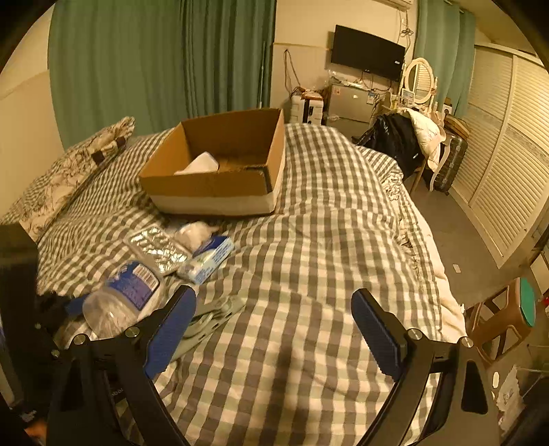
Prompt: Can the camera see the checked bed right now? Reply YES or NO.
Response: YES

